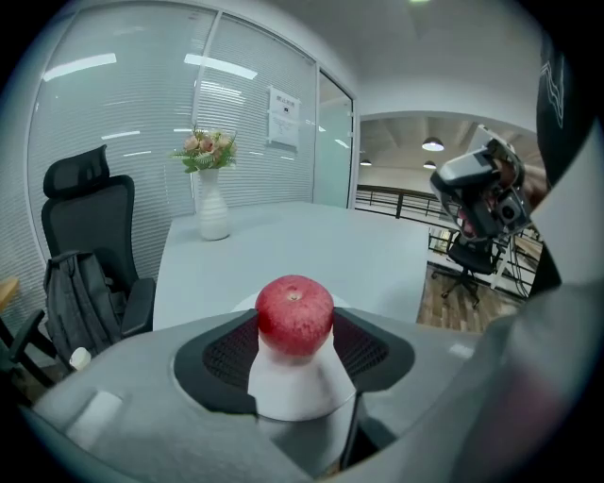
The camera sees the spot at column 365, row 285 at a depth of 0.214 meters.
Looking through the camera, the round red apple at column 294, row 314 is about 0.092 meters away.
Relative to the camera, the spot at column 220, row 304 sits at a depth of 0.168 meters.
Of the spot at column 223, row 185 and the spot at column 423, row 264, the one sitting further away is the spot at column 223, row 185.
